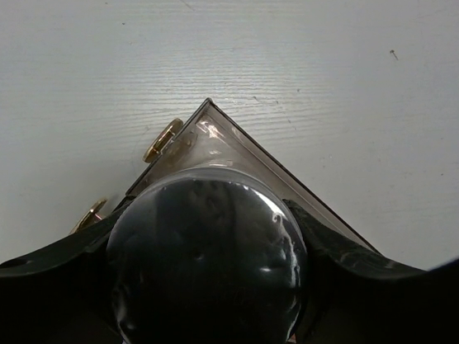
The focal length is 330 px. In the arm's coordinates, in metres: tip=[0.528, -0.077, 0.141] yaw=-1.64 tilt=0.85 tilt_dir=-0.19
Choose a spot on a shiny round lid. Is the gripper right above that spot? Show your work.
Shiny round lid: at (205, 252)
Going straight down, the gripper lands at: (214, 206)
Error right in the picture ~ -0.008 m
Error up in the picture ~ -0.003 m
Picture right, in the arm's axes = (cos(yaw), sin(yaw)) = (cos(-1.64), sin(-1.64)) = (-0.069, -0.998)
Picture up, in the arm's axes = (-sin(yaw), cos(yaw)) = (0.998, -0.069)
Move = error right * picture right + error up * picture up = -0.008 * (-0.069, -0.998) + (-0.003) * (0.998, -0.069) = (-0.002, 0.008) m
Goal = tip + move = (0.528, -0.077) + (-0.002, 0.008) = (0.526, -0.069) m
Distance to move = sqrt((-0.002)**2 + 0.008**2) = 0.008 m
Lined up (within 0.02 m)? 0.008 < 0.02, so yes
